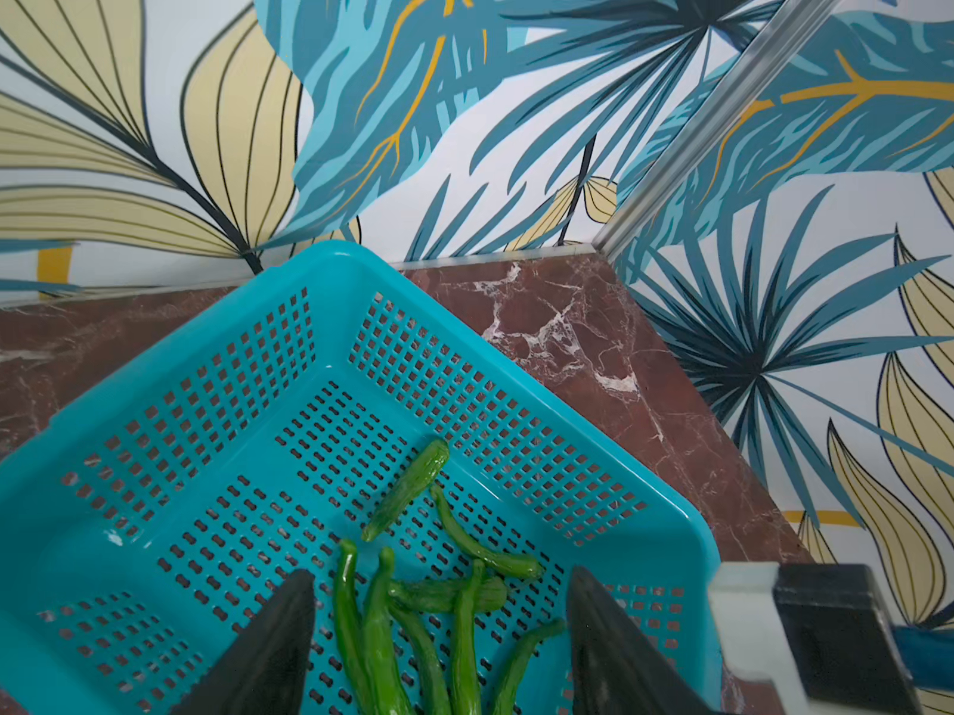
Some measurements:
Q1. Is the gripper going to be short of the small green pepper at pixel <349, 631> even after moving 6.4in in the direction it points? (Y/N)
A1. N.

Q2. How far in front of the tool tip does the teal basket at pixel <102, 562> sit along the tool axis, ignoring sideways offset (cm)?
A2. Around 8.8cm.

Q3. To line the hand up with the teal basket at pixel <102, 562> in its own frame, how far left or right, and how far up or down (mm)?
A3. Left 187mm, down 109mm.

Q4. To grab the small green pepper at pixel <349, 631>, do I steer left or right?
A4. Left.

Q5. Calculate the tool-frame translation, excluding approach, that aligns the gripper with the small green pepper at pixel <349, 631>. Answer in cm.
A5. Left 5.7cm, down 17.8cm.

